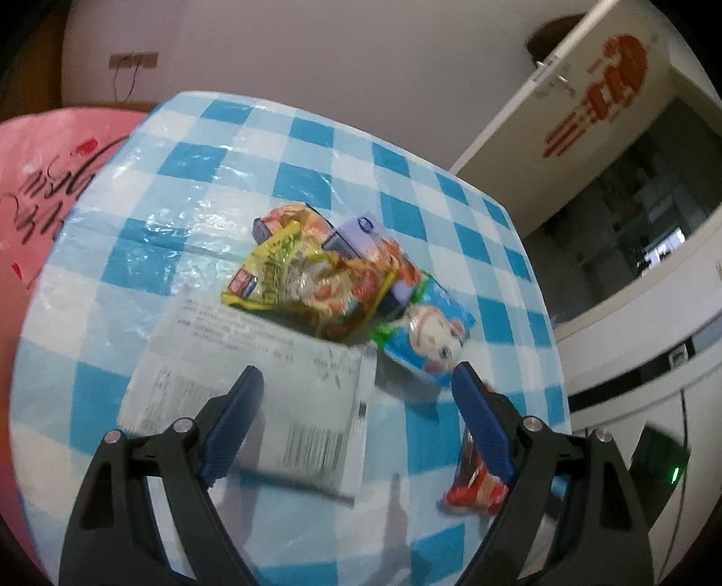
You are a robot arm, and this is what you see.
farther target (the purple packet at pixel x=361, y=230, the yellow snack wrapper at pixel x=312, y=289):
purple packet
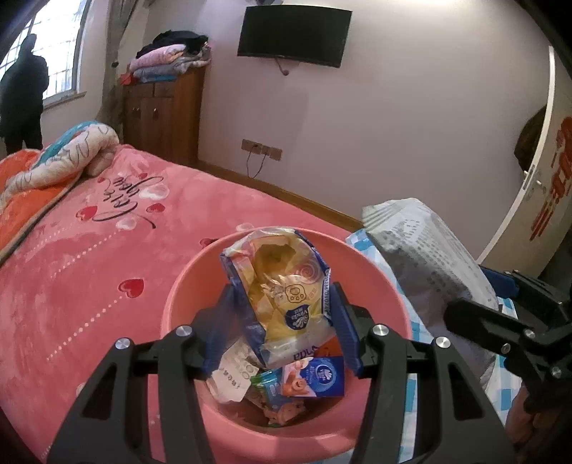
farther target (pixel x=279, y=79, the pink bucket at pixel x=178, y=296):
pixel x=279, y=79
